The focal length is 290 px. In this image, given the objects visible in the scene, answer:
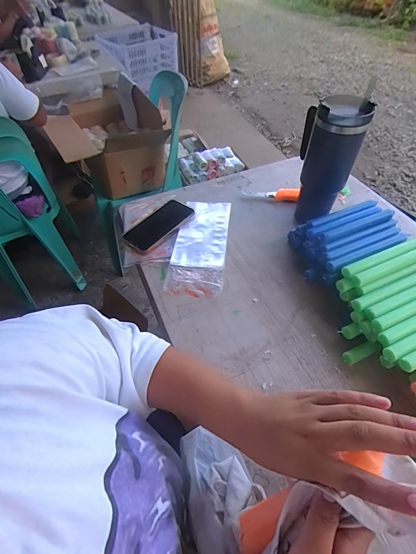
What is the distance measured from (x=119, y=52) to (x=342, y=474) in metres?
2.11

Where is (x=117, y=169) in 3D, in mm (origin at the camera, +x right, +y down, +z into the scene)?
(-347, -414, 1125)

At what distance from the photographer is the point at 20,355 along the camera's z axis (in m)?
0.23

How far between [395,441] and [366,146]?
2531mm

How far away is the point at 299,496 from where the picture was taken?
0.25 meters

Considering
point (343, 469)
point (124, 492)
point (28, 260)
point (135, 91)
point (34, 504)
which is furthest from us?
point (28, 260)

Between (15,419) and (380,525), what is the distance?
0.896ft

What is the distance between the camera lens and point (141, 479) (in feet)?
0.85

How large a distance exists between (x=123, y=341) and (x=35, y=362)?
0.13 meters

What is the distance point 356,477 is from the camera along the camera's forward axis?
206 mm

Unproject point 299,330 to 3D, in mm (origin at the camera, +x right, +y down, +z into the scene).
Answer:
(152, 89, 488)

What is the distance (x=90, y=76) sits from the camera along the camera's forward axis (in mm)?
1251

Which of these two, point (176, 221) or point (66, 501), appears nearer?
point (66, 501)

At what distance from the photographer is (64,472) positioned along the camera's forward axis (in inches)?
8.09

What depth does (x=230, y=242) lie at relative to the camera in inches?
23.83

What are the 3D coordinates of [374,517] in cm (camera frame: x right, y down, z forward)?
(12.3, 17.7, 21.9)

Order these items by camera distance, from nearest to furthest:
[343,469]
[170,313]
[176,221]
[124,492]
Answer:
[343,469], [124,492], [170,313], [176,221]

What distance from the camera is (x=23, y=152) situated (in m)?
0.90

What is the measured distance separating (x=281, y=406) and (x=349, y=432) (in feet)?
0.22

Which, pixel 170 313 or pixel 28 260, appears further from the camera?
pixel 28 260

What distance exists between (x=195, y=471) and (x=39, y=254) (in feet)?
5.50

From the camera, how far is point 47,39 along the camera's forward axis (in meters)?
1.23

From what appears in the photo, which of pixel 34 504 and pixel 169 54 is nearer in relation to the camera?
pixel 34 504
